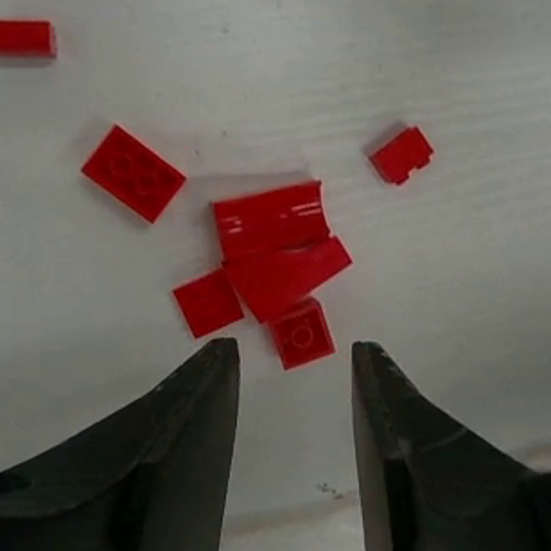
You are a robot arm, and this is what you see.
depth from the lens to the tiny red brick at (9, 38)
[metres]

0.18 m.

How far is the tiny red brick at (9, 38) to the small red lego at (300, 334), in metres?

0.11 m.

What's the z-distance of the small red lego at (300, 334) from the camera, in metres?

0.20 m.

